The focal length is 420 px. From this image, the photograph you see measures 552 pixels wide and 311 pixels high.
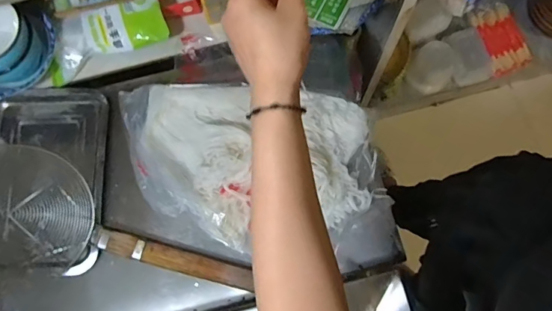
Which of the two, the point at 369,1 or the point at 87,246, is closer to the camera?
the point at 87,246

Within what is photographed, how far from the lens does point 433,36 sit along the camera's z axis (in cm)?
130.1

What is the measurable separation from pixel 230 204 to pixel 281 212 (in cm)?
34.8

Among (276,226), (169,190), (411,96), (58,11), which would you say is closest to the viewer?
(276,226)

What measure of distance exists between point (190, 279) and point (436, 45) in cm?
93.2

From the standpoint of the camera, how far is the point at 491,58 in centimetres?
122.3

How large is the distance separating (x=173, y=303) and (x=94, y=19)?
0.467 metres

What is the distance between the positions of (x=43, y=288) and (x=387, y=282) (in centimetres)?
50.2

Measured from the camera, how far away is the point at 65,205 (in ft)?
2.133

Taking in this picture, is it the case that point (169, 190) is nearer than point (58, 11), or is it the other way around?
point (169, 190)

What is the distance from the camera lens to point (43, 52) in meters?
0.705

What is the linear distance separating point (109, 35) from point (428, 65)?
2.839ft

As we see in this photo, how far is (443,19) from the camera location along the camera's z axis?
50.32 inches

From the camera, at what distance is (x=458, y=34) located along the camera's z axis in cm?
122.8

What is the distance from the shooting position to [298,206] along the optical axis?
0.314m

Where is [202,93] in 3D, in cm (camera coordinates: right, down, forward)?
(-12.0, -10.1, 69.1)

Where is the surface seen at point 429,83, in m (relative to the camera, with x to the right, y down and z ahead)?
(0.445, -0.209, 1.226)

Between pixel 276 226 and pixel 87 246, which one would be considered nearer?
pixel 276 226

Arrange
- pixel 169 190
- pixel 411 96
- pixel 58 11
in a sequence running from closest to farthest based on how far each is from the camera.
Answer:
pixel 169 190 < pixel 58 11 < pixel 411 96

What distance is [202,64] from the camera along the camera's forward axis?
2.369 feet

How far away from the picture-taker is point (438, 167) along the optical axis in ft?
4.526

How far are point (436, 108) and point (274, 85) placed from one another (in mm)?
1211

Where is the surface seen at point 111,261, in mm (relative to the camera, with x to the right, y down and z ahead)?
(-253, 163, 650)
